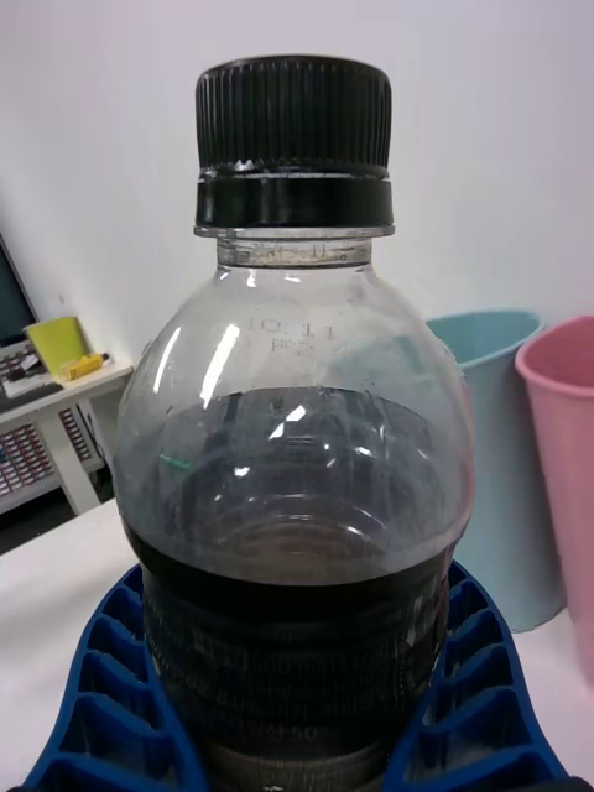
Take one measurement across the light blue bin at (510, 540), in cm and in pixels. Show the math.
True size ≈ 25.5 cm
Opposite edges: (483, 311), (520, 630)
Size in the image = √((520 − 483)² + (630 − 311)²) = 321 px
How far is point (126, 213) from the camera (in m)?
1.086
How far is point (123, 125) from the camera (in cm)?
91.6
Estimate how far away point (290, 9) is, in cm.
48.7
